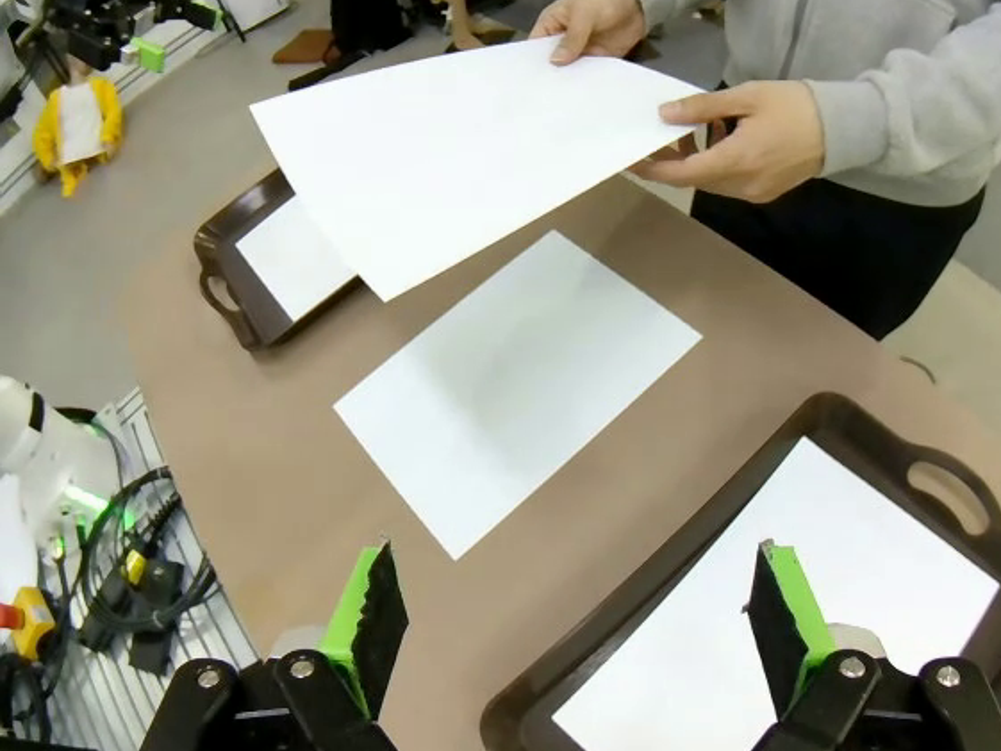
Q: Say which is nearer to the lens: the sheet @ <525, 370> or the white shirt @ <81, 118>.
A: Looking at the sheet @ <525, 370> and the white shirt @ <81, 118>, what sits nearer the lens is the sheet.
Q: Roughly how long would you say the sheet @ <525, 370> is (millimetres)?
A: Physically, the sheet @ <525, 370> is about 290 mm in length.
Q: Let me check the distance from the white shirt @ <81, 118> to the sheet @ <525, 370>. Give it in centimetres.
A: The straight-line distance between the white shirt @ <81, 118> and the sheet @ <525, 370> is 381.6 cm.
